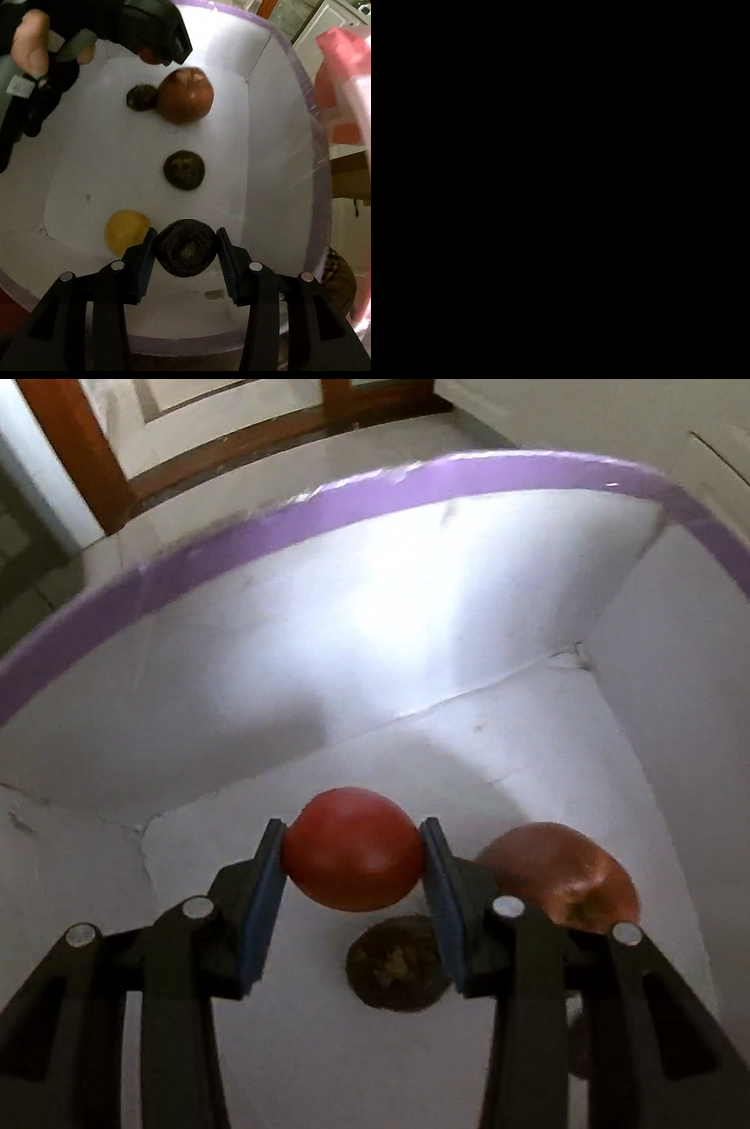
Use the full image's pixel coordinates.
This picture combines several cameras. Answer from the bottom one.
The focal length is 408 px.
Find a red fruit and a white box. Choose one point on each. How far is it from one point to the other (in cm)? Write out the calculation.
Red fruit: pixel (354, 859), depth ≈ 9.8 cm
White box: pixel (489, 496), depth ≈ 9.4 cm
Difference in the image plane ≈ 10.3 cm
Depth difference = 9.8 − 9.4 = 0.4 cm
Total distance = √(difference in the image plane² + depth difference²) = √(10.3² + 0.4²) = 10.3 cm
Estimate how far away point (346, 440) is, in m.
0.977
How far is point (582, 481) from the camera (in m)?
0.091
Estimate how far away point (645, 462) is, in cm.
50.3
